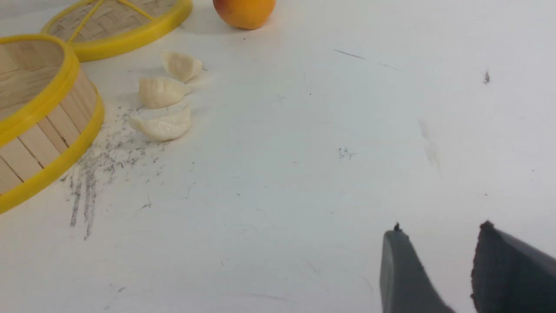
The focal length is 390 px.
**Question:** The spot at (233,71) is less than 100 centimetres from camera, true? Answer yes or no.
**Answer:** Yes

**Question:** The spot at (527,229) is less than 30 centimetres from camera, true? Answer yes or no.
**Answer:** Yes

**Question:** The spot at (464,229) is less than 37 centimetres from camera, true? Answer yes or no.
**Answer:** Yes

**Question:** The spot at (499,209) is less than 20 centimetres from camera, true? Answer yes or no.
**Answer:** No

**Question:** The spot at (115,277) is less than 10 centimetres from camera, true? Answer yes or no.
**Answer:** No

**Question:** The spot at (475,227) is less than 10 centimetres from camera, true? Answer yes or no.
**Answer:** No

